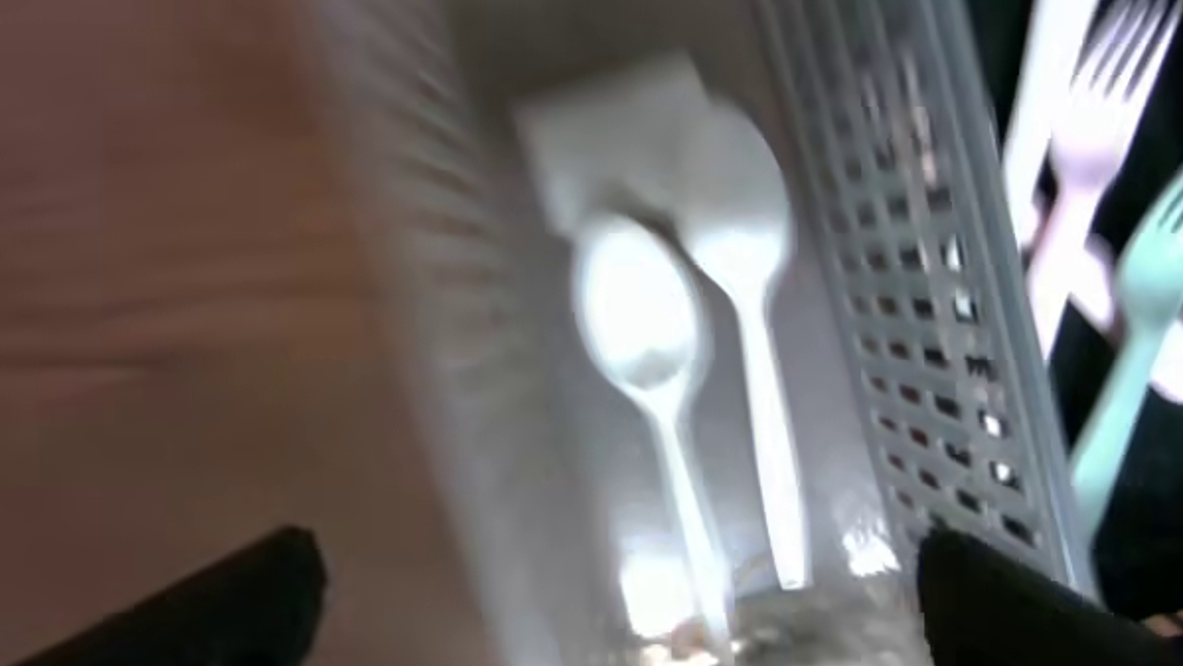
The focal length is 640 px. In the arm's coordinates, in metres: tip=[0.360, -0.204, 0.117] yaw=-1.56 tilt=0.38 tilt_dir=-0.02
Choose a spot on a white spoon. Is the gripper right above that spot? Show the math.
White spoon: at (733, 208)
Spot straight below the gripper: (605, 405)
Error right in the image ≈ 0.043 m
Error up in the image ≈ 0.070 m
Image right, in the arm's axes = (cos(yaw), sin(yaw)) = (cos(-1.56), sin(-1.56)) = (0.011, -1.000)
Image up, in the arm's axes = (-sin(yaw), cos(yaw)) = (1.000, 0.011)
Move = error right * image right + error up * image up = 0.043 * (0.011, -1.000) + 0.070 * (1.000, 0.011) = (0.070, -0.042) m
New position = tip + move = (0.360, -0.204) + (0.070, -0.042) = (0.430, -0.246) m
Length of the move = sqrt(0.070^2 + (-0.042)^2) = 0.082 m
Lined up (within 0.02 m)? 0.082 >= 0.02, so no
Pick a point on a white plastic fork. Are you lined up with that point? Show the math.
White plastic fork: at (1097, 119)
Spot straight below the gripper: (605, 405)
Error right in the image ≈ 0.161 m
Error up in the image ≈ 0.099 m
Image right, in the arm's axes = (cos(yaw), sin(yaw)) = (cos(-1.56), sin(-1.56)) = (0.011, -1.000)
Image up, in the arm's axes = (-sin(yaw), cos(yaw)) = (1.000, 0.011)
Move = error right * image right + error up * image up = 0.161 * (0.011, -1.000) + 0.099 * (1.000, 0.011) = (0.101, -0.160) m
New position = tip + move = (0.360, -0.204) + (0.101, -0.160) = (0.461, -0.364) m
Length of the move = sqrt(0.101^2 + (-0.160)^2) = 0.189 m
Lined up (within 0.02 m)? 0.189 >= 0.02, so no
